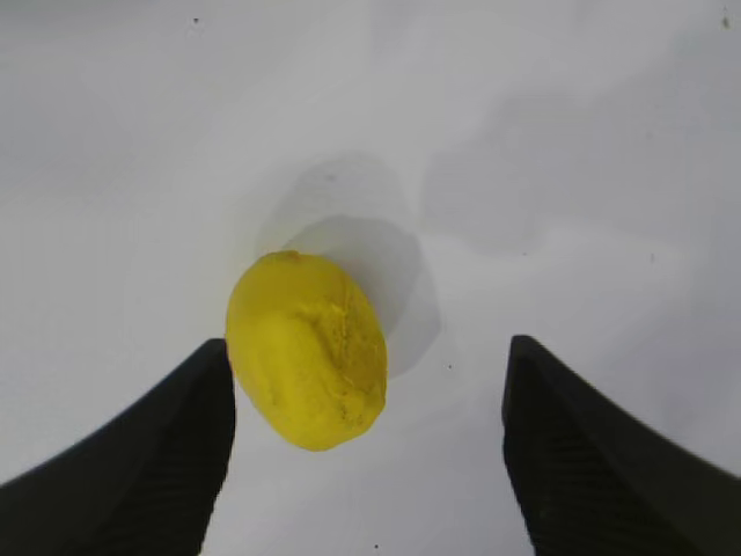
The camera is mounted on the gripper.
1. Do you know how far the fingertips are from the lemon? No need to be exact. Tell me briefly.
It measures 6 centimeters.
